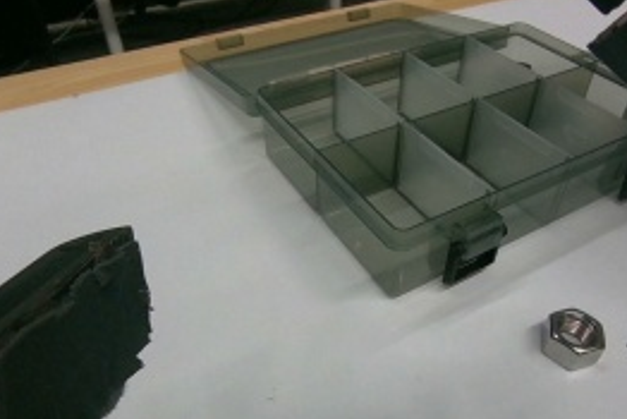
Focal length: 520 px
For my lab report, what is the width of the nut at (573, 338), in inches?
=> ~0.9 in.
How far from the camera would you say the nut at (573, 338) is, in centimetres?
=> ~19.8 cm.
